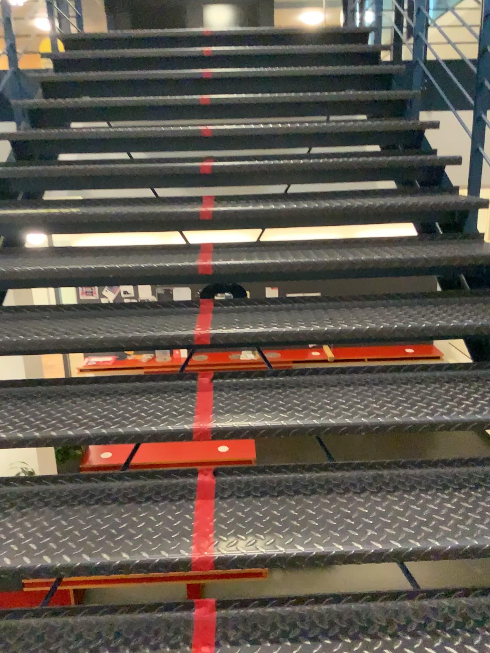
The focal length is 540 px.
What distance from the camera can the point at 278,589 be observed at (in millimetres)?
1259

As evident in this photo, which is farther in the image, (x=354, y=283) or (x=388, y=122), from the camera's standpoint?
(x=388, y=122)

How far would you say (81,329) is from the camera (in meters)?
1.74

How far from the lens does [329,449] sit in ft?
4.88

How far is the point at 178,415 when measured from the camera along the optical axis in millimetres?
1511

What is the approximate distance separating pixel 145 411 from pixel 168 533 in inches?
14.8

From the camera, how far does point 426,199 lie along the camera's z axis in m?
2.31

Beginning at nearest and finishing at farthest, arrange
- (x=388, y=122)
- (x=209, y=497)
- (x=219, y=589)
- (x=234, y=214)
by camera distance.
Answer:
(x=219, y=589), (x=209, y=497), (x=234, y=214), (x=388, y=122)

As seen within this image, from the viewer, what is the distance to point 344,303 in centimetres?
190

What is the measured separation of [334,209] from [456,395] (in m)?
1.04

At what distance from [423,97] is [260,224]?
1.32 metres

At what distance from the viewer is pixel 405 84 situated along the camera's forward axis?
9.82 ft

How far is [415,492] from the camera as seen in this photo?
4.62 feet

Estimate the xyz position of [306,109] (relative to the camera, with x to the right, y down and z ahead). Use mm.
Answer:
(328, -1103, 2846)

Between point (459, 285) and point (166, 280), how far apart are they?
1.11m

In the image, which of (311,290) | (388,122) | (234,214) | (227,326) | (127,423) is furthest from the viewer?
(388,122)

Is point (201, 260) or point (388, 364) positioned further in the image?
point (201, 260)

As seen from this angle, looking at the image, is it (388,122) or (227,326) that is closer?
(227,326)

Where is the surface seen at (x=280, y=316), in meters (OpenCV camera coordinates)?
(0.12, -0.01, 1.80)

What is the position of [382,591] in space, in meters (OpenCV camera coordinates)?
(0.33, 0.65, 1.28)

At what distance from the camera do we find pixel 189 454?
1.52 m

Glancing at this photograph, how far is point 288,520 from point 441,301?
0.99 metres

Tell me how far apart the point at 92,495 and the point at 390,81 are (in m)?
2.70
